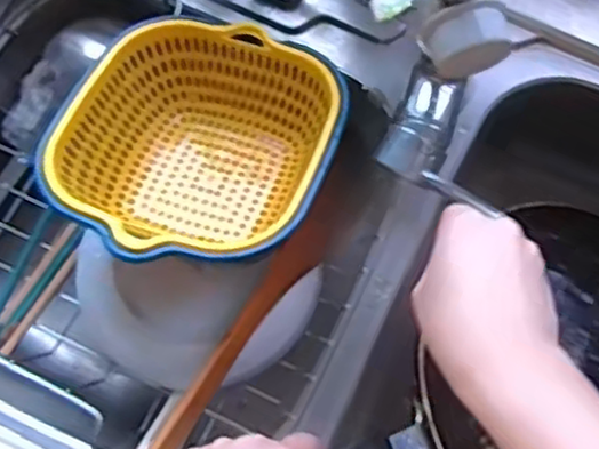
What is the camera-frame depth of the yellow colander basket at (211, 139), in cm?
53.9
